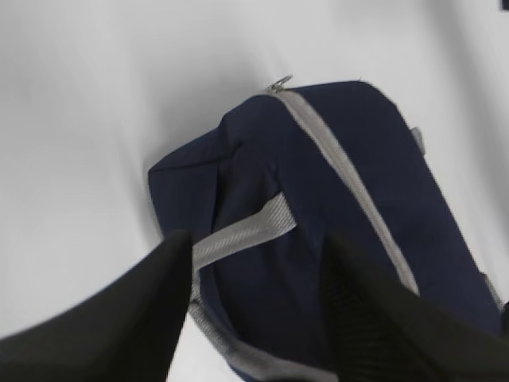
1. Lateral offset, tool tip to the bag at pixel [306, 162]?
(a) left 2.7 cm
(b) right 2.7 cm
b
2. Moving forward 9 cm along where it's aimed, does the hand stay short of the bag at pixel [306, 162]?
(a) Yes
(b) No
a
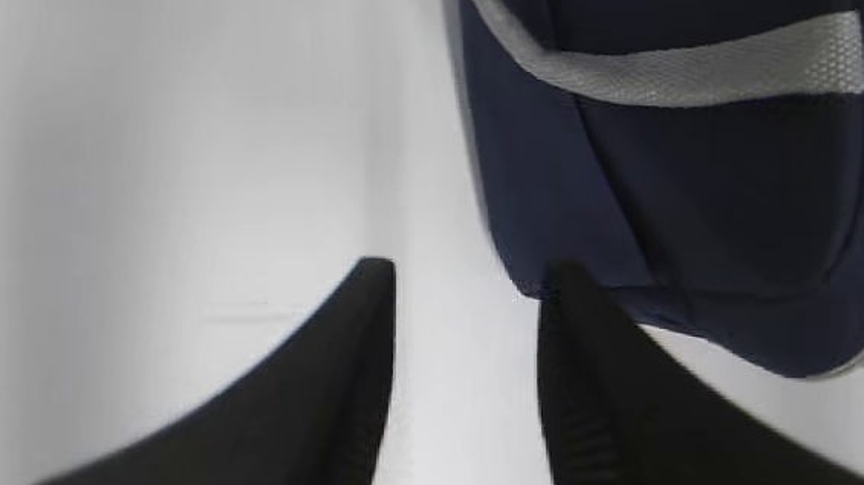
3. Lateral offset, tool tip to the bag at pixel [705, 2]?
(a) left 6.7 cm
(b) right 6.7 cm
b
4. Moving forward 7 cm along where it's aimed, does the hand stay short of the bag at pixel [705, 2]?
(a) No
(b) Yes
b
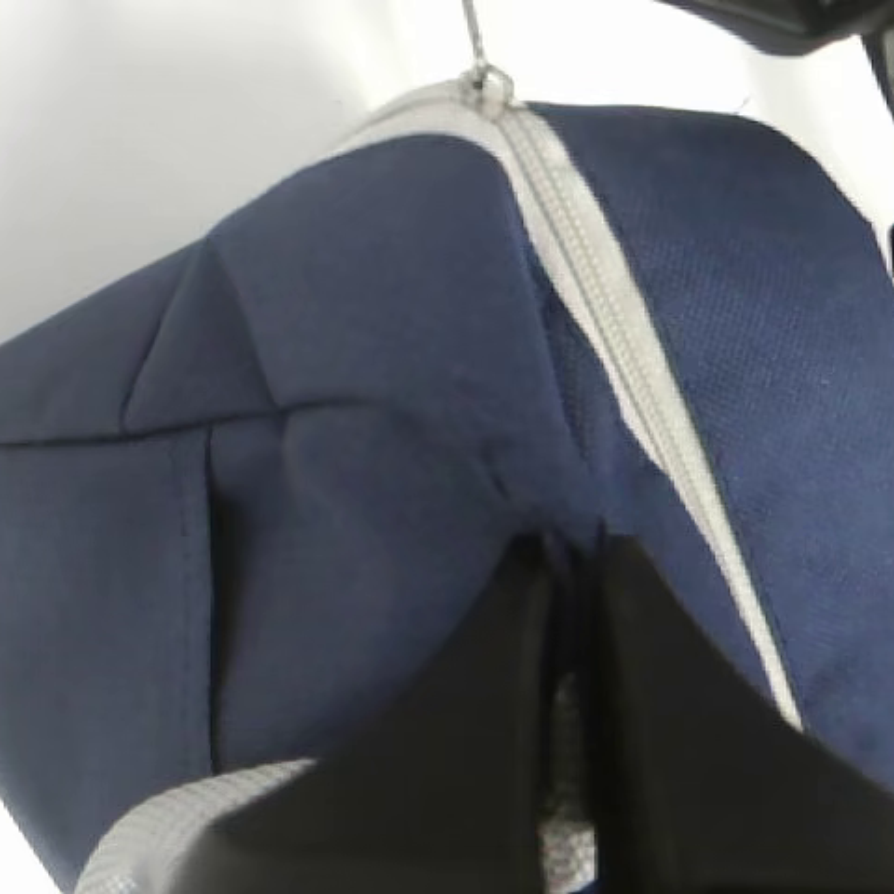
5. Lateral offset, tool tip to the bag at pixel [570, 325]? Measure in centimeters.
left 0.2 cm
